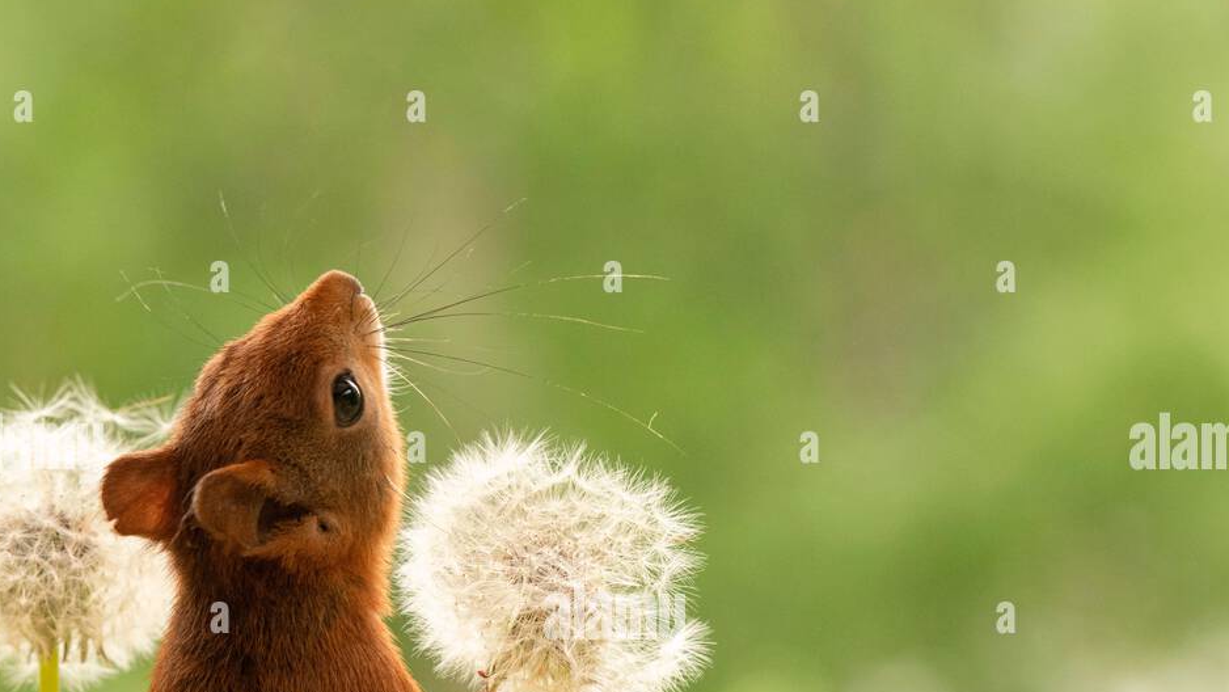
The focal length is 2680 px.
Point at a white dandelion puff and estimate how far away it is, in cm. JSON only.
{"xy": [553, 582], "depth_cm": 49.2}
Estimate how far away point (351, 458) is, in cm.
52.2
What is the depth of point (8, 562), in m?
0.51
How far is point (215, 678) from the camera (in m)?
0.52
